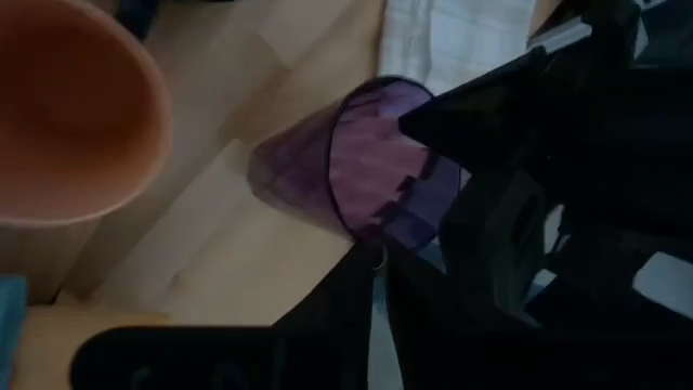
Which has the lower depth value, point [183, 81] or point [435, 141]?
=> point [435, 141]
